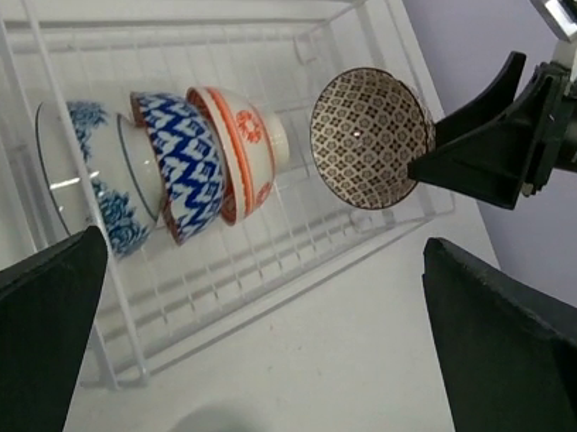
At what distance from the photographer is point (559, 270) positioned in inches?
35.22

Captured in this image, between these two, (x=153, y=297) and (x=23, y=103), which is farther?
(x=153, y=297)

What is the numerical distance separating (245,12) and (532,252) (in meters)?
0.61

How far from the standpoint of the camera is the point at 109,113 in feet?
1.13

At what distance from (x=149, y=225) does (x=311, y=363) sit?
0.29 metres

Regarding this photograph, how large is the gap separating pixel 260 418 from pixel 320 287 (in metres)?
0.16

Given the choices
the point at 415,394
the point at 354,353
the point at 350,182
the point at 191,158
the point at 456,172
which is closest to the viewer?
the point at 191,158

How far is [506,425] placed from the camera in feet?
0.31

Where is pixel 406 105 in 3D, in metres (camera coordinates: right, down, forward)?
(0.090, -0.085, 0.419)

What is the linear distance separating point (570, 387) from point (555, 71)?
34.3cm

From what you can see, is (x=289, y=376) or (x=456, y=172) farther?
(x=289, y=376)

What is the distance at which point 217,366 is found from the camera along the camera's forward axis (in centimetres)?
50.5

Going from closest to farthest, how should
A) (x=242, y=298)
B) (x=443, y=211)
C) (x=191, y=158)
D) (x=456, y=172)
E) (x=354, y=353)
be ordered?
(x=191, y=158) < (x=456, y=172) < (x=242, y=298) < (x=354, y=353) < (x=443, y=211)

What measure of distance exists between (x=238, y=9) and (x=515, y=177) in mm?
379

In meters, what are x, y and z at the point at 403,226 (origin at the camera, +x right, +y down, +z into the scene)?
(0.156, 0.014, 0.752)

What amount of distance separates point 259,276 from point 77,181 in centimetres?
27.6

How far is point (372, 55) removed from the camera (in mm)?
771

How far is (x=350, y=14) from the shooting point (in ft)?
2.55

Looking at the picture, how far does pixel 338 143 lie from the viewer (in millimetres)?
441

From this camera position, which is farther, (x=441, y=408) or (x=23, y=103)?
(x=441, y=408)

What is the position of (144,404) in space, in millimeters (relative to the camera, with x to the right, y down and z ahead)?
(-115, 151, 451)

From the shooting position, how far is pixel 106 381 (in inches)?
13.20

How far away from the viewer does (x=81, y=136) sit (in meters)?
0.32
